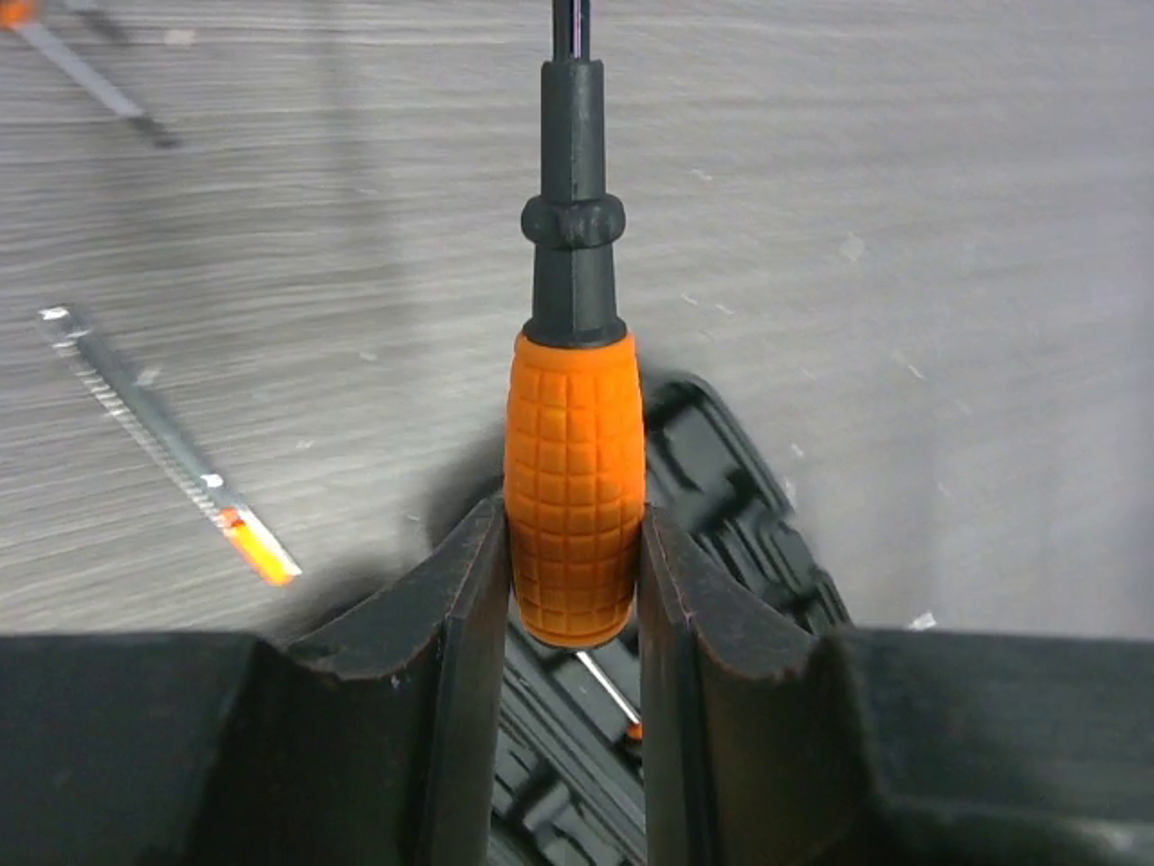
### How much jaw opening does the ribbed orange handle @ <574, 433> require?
Approximately 2.5 cm

